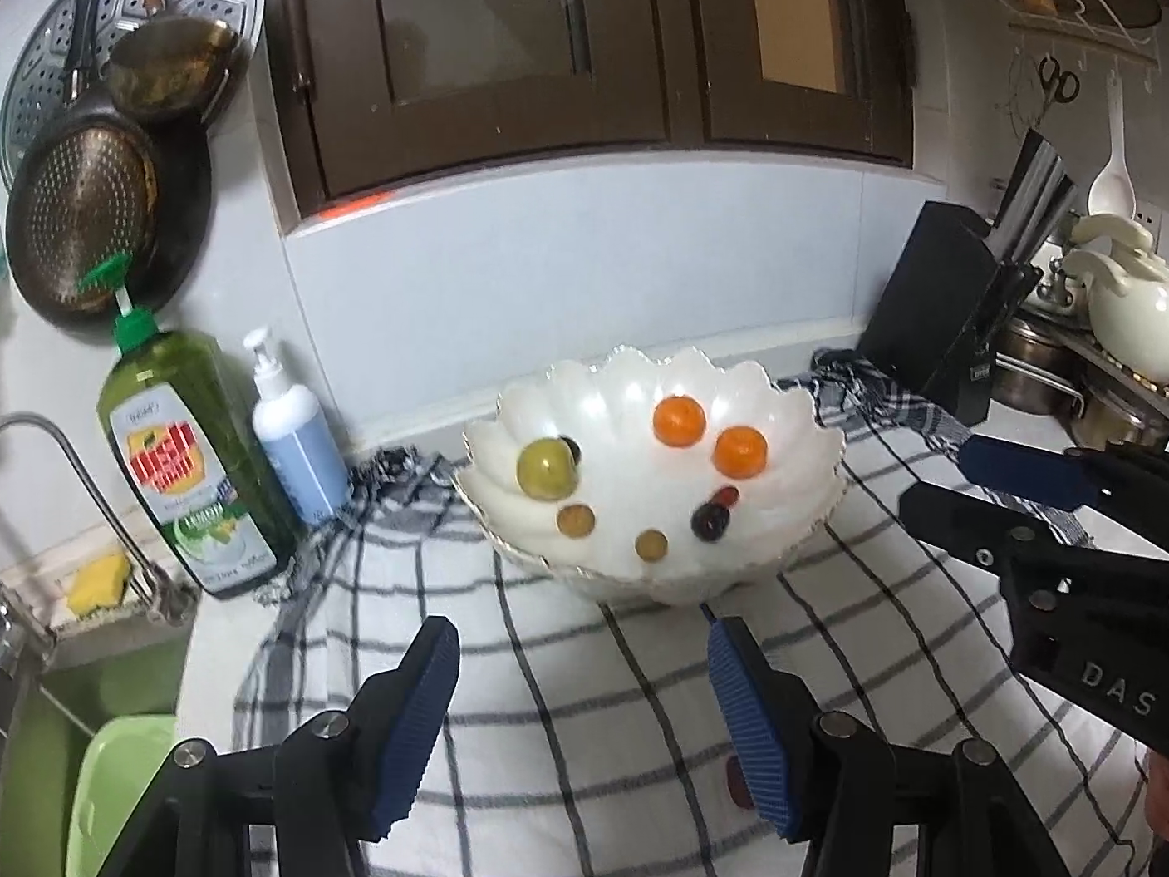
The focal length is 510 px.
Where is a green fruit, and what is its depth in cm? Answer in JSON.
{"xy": [545, 468], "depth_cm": 38.8}
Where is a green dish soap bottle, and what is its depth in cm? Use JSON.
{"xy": [198, 472], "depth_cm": 29.8}
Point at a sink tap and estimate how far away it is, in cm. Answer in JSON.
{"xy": [171, 599], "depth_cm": 36.0}
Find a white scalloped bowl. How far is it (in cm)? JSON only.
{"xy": [637, 483], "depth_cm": 42.1}
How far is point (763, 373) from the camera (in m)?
0.42
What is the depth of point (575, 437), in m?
0.46
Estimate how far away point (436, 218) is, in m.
0.36
